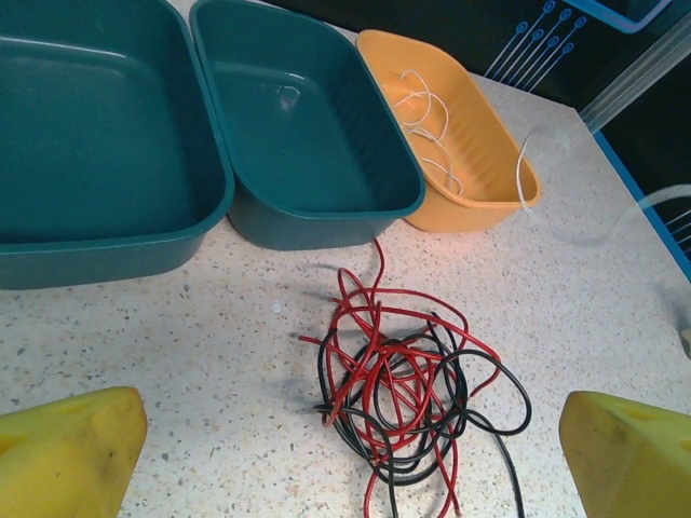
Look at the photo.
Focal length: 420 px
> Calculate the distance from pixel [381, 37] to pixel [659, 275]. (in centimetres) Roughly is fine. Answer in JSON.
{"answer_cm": 50}
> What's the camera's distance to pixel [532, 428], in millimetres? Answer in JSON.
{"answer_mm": 347}
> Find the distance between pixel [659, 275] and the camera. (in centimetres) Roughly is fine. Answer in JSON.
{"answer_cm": 59}
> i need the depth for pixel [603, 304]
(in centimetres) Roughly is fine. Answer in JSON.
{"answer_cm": 49}
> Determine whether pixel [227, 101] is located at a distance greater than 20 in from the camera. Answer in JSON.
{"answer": false}
